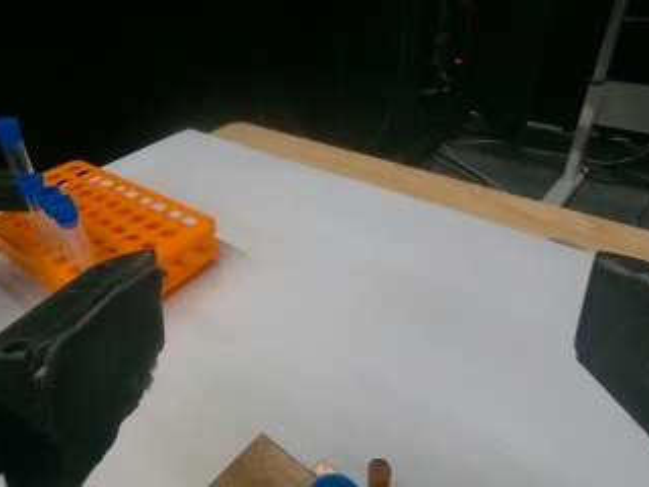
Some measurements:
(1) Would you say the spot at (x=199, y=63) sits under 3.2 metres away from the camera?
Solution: yep
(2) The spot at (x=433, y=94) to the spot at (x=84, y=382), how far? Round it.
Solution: Best guess: 1.9 metres.
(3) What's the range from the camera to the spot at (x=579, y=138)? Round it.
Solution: It's 1.5 metres away.
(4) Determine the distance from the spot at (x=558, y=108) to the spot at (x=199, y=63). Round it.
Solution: About 1.6 metres apart.
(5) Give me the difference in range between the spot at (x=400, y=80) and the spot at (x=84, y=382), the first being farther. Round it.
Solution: Approximately 1.5 metres.
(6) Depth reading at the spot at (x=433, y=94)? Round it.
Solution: Its depth is about 1.8 metres.
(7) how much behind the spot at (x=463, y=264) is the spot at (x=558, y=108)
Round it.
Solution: That's about 1.6 metres.
